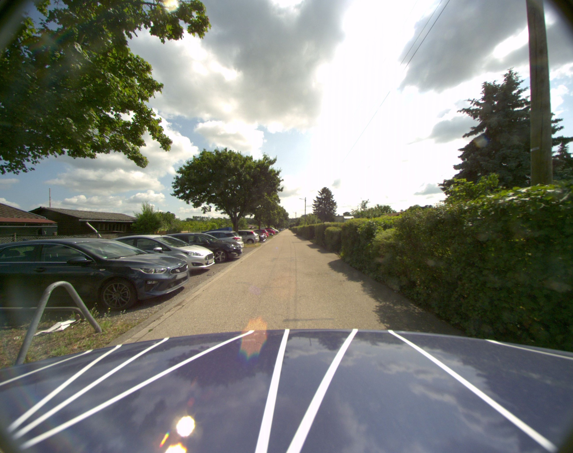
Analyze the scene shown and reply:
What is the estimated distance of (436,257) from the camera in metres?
3.33

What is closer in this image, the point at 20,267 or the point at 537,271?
the point at 537,271

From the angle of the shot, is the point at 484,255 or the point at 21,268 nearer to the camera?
the point at 484,255

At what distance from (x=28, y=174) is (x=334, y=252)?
37.1ft

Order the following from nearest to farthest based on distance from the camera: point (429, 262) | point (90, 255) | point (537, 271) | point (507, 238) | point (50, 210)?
point (537, 271) → point (507, 238) → point (429, 262) → point (90, 255) → point (50, 210)

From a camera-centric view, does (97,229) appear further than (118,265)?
Yes

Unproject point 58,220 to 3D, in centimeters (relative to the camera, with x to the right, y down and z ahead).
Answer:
(-1294, -49, 1136)

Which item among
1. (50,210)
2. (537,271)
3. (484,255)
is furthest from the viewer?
(50,210)

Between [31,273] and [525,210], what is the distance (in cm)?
767

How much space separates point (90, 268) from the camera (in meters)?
3.93

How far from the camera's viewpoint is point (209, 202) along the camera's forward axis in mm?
18394

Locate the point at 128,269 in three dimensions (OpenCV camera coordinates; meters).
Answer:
(-3.31, 0.84, 4.20)

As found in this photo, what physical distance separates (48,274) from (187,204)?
41.1ft

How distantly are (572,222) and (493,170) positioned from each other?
59.1 feet

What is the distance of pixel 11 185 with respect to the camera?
316 centimetres

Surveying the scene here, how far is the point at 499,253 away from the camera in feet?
7.76

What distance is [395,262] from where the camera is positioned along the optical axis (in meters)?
4.43

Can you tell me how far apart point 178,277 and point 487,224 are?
18.4ft

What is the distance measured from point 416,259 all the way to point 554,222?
2.05 m

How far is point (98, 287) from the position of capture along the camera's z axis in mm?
3837

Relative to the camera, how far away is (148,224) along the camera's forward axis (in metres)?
14.4

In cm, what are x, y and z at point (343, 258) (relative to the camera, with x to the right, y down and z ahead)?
(251, 136, 907)

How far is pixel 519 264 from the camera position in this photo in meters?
2.10
